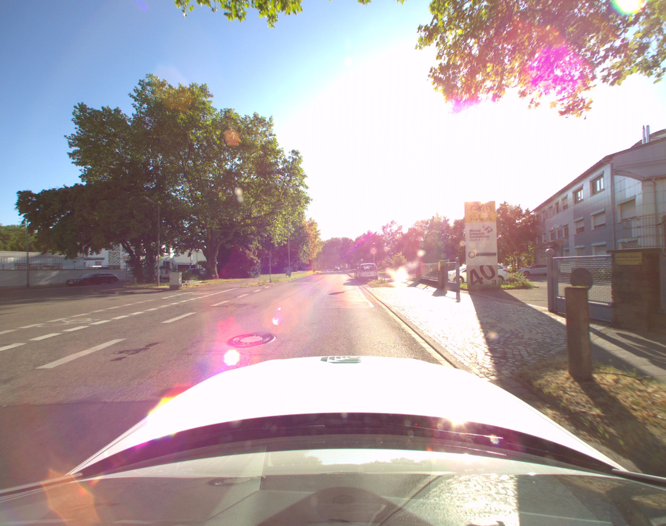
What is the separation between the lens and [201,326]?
250 inches

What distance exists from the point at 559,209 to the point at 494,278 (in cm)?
3003

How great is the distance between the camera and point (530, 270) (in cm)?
3192

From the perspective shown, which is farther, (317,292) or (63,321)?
(317,292)

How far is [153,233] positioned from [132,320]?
50.6 feet

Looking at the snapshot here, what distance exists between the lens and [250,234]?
35.5 meters

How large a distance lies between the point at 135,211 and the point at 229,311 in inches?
666

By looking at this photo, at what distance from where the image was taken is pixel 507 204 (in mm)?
45606

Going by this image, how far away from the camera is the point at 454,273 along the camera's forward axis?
13509 millimetres

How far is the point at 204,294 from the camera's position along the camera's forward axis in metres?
14.4

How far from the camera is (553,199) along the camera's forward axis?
3542cm

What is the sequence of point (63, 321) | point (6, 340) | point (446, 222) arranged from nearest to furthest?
1. point (6, 340)
2. point (63, 321)
3. point (446, 222)

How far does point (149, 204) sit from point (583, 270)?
26533 millimetres

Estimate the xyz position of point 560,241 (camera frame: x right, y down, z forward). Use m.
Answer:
(28.89, -2.64, 32.30)

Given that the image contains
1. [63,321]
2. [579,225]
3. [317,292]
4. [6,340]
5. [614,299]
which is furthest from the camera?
[579,225]

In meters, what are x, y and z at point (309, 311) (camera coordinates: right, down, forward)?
(-0.92, 1.60, 8.15)

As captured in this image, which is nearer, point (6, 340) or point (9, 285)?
point (6, 340)

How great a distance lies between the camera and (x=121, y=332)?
6.04m

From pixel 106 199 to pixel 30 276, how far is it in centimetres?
1544

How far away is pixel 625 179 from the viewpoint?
19.9 meters

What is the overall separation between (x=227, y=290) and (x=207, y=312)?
29.7ft

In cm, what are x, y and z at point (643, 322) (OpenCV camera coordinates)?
(588, 117, 480)

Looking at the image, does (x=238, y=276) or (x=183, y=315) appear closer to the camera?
(x=183, y=315)
